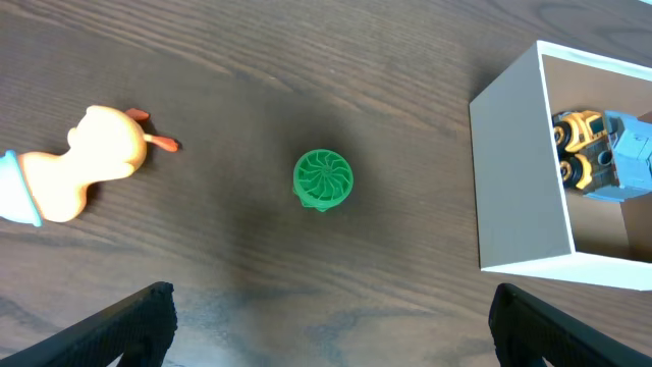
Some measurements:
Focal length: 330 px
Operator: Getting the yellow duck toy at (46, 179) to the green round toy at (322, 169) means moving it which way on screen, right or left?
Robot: Right.
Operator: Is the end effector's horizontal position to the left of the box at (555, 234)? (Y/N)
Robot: Y.
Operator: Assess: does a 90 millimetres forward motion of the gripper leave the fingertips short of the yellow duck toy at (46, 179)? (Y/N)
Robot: Y.
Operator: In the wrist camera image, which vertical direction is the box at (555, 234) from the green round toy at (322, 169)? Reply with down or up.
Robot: Down.
